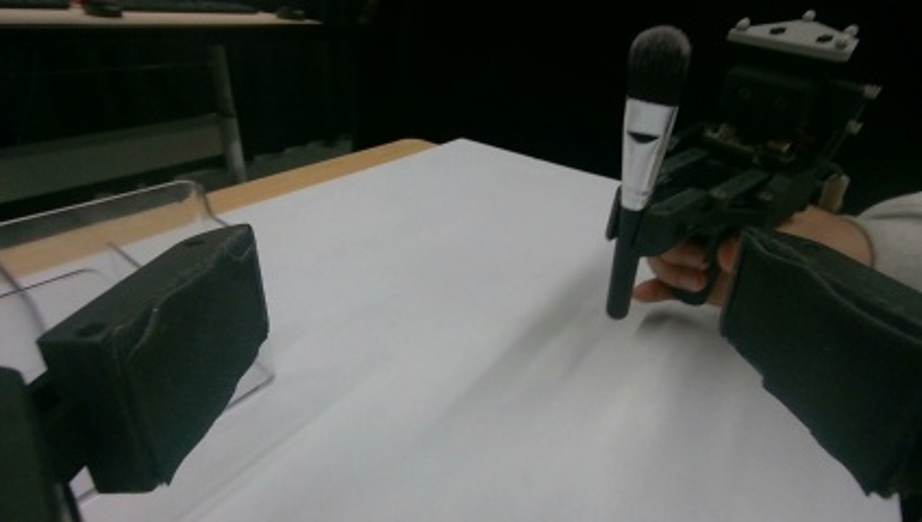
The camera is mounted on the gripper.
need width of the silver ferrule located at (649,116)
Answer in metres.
About 0.015 metres
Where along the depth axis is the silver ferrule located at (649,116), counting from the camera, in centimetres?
About 17.1 centimetres
